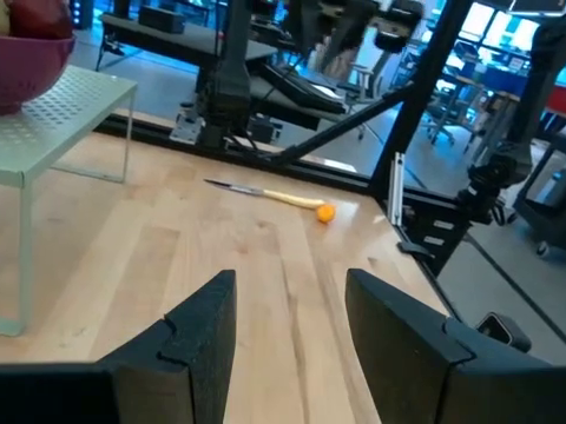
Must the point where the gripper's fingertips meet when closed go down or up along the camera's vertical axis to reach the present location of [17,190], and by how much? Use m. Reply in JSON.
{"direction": "up", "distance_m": 0.049}

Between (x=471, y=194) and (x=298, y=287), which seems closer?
(x=298, y=287)

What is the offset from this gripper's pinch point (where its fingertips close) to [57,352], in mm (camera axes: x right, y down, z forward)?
(-189, 97, 190)

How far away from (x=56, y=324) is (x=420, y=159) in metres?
4.274

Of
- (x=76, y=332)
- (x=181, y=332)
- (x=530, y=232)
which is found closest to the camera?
(x=181, y=332)

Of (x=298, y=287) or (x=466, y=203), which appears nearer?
(x=298, y=287)

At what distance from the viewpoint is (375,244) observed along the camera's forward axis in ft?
2.122

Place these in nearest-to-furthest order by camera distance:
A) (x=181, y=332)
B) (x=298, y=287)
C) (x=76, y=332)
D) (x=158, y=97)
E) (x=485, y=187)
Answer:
(x=181, y=332)
(x=76, y=332)
(x=298, y=287)
(x=485, y=187)
(x=158, y=97)

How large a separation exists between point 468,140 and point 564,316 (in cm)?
302.7

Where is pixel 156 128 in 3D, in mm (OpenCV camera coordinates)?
(-262, -171, 770)

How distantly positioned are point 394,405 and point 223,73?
0.692 m

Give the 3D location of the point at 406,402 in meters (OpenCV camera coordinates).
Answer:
(0.023, 0.037, 0.074)

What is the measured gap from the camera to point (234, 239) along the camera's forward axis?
1.740 ft

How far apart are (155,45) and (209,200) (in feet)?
2.456

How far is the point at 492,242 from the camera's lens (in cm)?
328.3

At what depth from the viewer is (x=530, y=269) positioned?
3.019m

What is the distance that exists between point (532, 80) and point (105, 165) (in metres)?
0.793

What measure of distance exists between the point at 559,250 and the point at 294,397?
159.34 inches

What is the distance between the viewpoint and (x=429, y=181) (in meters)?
3.596

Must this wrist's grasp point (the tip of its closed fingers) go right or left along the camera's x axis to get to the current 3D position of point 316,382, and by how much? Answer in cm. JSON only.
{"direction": "right", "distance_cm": 2.9}

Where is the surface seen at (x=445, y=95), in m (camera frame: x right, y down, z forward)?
(2.106, -1.518, 5.153)

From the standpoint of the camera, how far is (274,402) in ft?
1.073

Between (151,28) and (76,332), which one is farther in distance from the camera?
(151,28)

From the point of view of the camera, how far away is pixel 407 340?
0.073 metres

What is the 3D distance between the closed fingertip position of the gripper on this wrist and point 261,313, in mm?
324

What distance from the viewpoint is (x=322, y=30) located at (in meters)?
0.413

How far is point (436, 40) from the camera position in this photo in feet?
2.315
